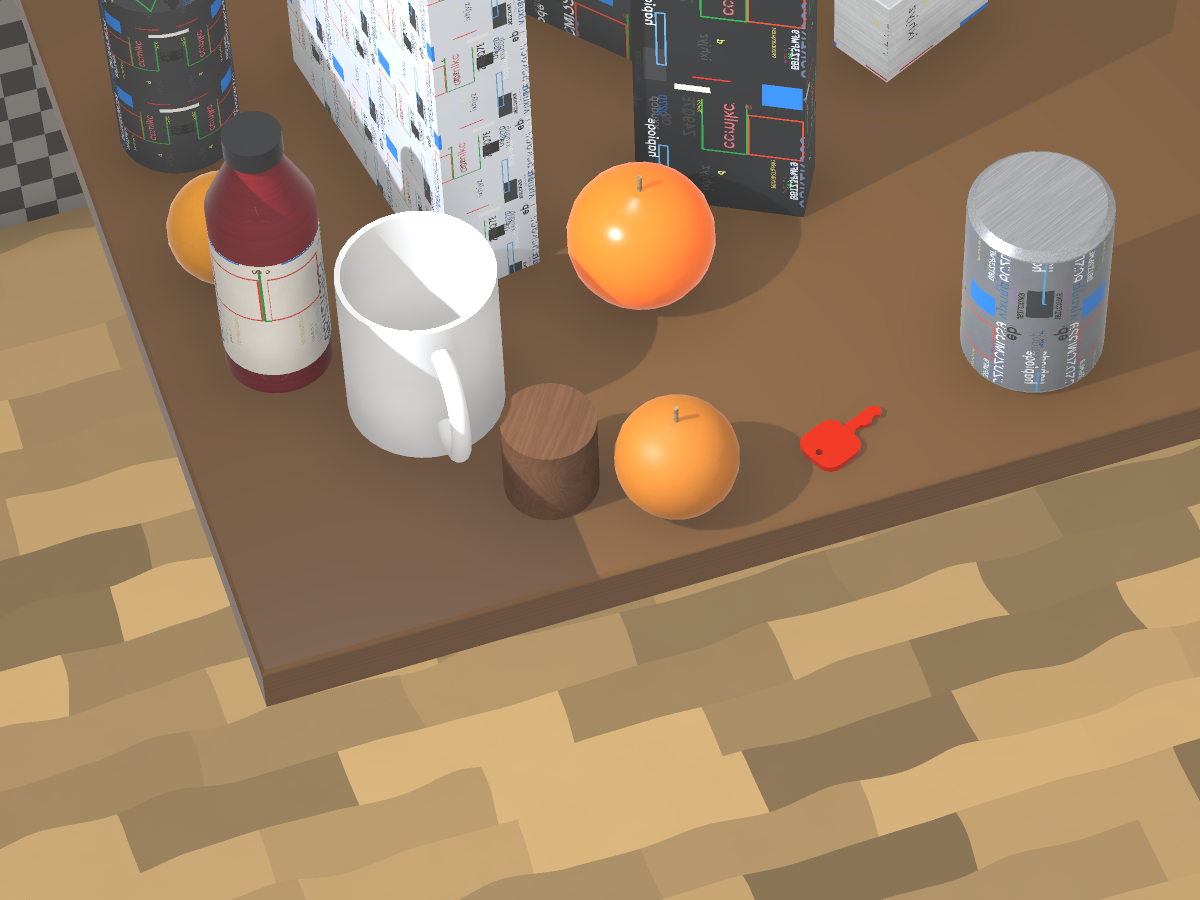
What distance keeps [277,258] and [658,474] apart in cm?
21.8

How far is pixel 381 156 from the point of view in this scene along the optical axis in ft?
7.939

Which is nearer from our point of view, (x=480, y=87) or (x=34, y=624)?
(x=480, y=87)

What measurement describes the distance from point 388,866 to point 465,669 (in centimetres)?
17.8

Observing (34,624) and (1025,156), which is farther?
(34,624)

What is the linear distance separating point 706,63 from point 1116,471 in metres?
1.171

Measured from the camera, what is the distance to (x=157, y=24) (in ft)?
7.757

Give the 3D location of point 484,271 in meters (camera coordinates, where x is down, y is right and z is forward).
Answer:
(-0.090, -0.058, 2.314)

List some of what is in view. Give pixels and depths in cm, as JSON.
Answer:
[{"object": "key", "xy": [836, 440], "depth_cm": 233.3}, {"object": "cylinder", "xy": [549, 451], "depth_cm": 227.5}]

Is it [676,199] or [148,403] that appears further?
[148,403]

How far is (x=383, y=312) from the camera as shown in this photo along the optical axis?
235.9 centimetres

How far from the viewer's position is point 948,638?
3362 millimetres

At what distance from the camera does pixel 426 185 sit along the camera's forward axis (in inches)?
92.91

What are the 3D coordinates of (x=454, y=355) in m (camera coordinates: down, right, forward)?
(-0.047, -0.072, 2.281)

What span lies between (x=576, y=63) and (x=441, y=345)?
11.41 inches

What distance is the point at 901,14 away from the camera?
2457 millimetres

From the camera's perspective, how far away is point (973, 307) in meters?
2.326

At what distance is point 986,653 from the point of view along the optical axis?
3353 millimetres
